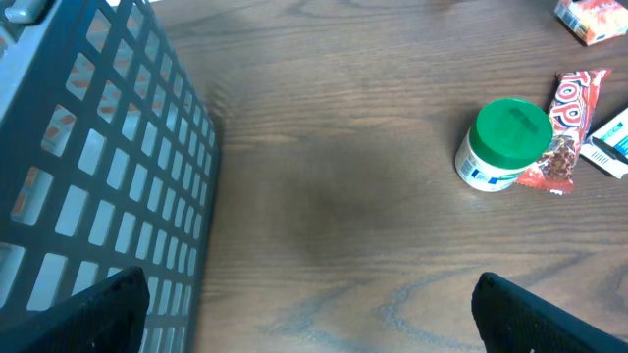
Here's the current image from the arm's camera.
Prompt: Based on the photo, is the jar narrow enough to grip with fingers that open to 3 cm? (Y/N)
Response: N.

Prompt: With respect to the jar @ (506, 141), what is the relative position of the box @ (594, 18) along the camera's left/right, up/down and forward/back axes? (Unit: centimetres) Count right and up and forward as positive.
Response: [17.4, 16.6, 10.8]

